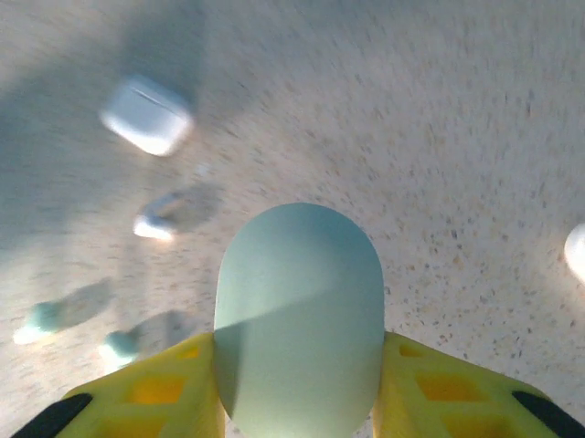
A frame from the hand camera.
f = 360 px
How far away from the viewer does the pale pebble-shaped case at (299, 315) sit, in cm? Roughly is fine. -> The depth is 8 centimetres.
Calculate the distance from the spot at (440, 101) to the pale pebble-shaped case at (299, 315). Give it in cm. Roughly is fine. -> It's about 21 centimetres.
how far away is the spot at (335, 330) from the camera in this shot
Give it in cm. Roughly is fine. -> It's roughly 8 centimetres from the lens.
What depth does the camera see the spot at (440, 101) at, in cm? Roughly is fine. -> Its depth is about 23 centimetres.
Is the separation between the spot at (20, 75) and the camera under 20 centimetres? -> no
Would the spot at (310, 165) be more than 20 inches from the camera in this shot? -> no
